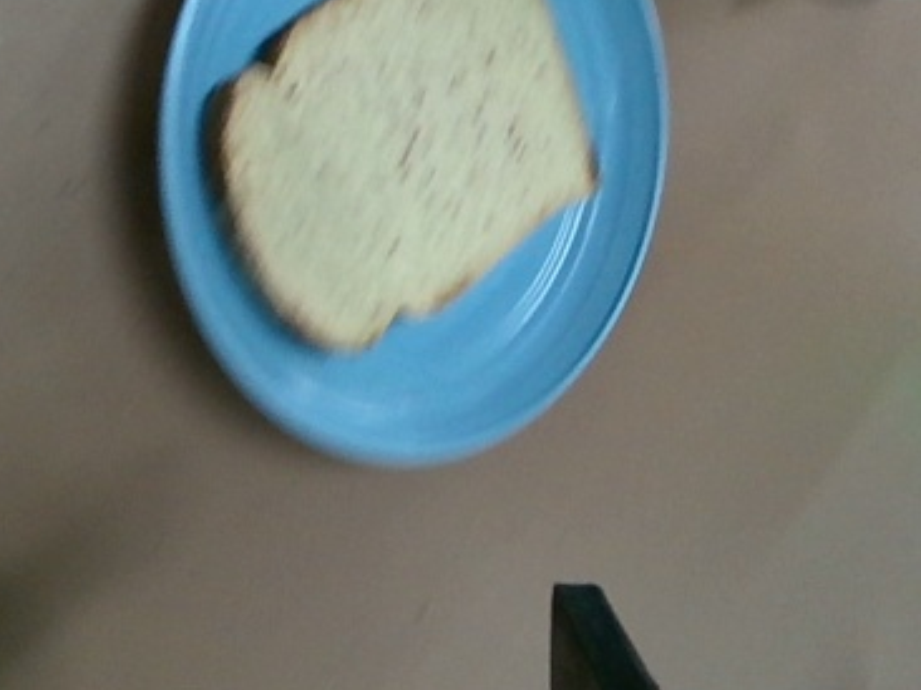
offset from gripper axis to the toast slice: right 3.5 cm and up 8.4 cm
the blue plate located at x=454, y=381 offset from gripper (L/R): right 5.2 cm
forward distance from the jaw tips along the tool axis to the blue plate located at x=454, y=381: 16.8 cm
